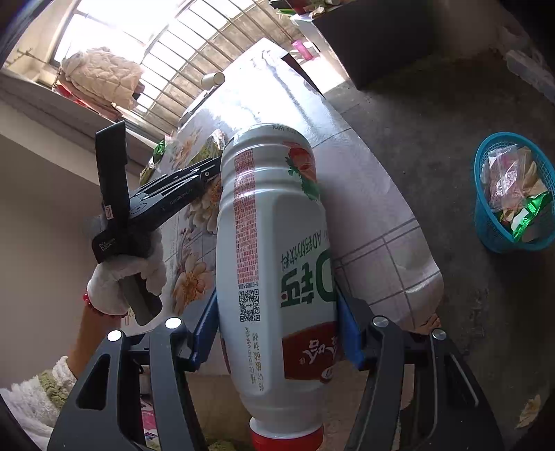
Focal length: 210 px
1. How far is point 389,187 from where the picture was taken in centimetres?
11.2 centimetres.
2. How far does point 316,364 lie from the point of view of this shot in centimetres?
7.9 centimetres.
3. Give me the depth of point 442,237. In centimetres, please.
44.5 centimetres.
4. Is point 338,328 further away from the camera than point 361,83?
No.
5. Along the viewing direction, how far away is point 142,201 in centimetres?
16.6 centimetres.
6. how far point 389,187 from point 316,364
In centimetres, please.
10.3 centimetres.
7. What's the z-distance of point 304,173 from the camera in centimetres?
10.6 centimetres.
